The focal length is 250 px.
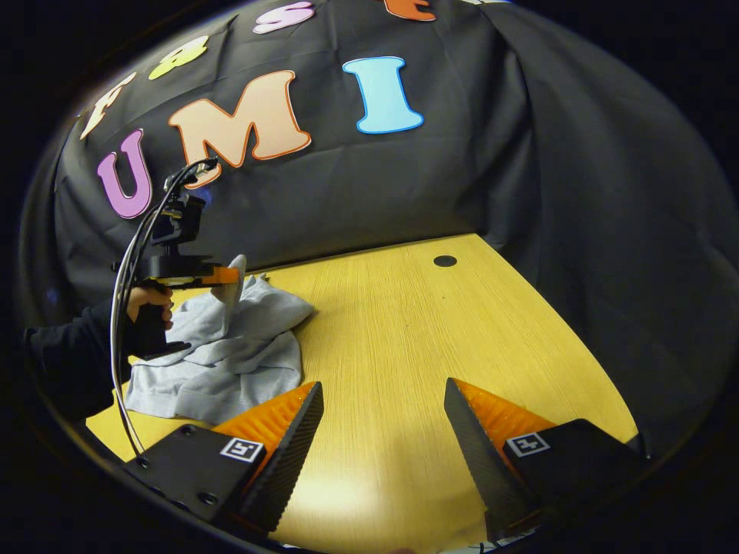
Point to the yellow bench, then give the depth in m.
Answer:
(412, 338), 0.366 m

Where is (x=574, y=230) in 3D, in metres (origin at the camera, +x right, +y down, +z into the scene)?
(0.579, -0.157, 0.512)

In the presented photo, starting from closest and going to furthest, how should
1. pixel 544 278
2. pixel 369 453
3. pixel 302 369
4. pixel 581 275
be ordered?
pixel 369 453 → pixel 302 369 → pixel 581 275 → pixel 544 278

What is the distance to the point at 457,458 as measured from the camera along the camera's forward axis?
180mm

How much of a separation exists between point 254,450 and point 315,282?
0.536 meters

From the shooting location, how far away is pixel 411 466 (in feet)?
0.604

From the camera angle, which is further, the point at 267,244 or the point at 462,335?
the point at 267,244

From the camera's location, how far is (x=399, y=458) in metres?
0.196

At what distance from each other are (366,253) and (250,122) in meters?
0.532

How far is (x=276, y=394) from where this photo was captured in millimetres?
296

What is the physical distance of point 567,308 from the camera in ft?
1.978

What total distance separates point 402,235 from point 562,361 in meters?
0.525

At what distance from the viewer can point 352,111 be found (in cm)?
48.5

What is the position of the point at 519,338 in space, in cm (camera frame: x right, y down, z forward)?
(22.7, 10.4, 31.4)

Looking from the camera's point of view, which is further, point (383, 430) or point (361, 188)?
point (361, 188)

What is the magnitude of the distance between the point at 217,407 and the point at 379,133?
71.3cm

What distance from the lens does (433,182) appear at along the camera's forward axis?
585 millimetres

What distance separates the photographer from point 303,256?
0.694m
